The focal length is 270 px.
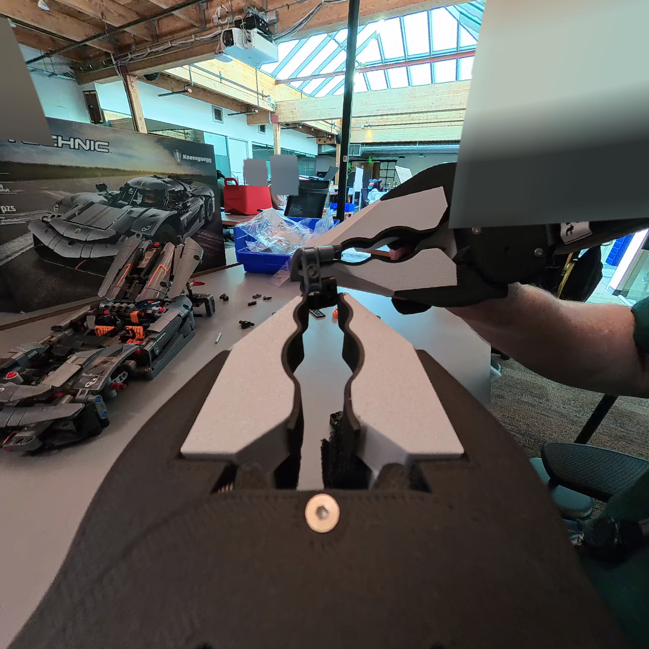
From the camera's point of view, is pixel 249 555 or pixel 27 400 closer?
pixel 249 555

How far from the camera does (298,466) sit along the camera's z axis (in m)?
0.205

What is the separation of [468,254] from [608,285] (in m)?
4.785

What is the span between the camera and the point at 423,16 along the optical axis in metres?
4.367

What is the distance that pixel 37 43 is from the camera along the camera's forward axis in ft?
15.562

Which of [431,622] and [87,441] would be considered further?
[87,441]

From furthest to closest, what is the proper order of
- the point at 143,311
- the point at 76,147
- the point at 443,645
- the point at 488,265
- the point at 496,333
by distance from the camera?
the point at 76,147, the point at 143,311, the point at 496,333, the point at 488,265, the point at 443,645

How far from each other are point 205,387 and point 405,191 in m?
0.162

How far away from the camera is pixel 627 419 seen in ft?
4.617

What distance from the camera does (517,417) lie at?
1.391 meters

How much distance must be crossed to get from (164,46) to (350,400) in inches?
276.92

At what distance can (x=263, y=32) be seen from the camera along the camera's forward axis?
11.974 feet

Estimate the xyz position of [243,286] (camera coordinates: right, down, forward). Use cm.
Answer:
(-16.6, -7.8, 56.1)

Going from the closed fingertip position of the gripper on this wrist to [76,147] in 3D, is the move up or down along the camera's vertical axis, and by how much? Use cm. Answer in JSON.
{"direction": "up", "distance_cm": 25.0}

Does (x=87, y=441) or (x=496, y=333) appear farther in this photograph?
(x=496, y=333)

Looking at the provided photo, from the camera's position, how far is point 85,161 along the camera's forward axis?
0.420 m

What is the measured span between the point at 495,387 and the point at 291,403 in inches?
73.57

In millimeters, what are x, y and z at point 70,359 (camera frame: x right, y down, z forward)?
(-217, 30, 232)

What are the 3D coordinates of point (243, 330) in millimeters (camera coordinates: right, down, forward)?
(-117, 9, 393)

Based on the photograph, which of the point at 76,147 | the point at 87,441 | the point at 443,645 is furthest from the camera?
the point at 76,147

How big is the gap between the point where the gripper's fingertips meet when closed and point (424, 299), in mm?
67

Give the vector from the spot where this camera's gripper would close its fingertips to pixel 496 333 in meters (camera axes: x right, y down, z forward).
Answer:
(0.164, 0.024, 0.107)

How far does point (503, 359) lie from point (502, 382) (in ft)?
1.019

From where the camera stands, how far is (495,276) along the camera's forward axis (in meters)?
0.170

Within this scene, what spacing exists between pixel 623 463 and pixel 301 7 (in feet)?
18.039

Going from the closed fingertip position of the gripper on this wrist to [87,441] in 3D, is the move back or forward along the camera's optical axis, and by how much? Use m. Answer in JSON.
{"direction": "forward", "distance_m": 0.065}

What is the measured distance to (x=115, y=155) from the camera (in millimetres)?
448
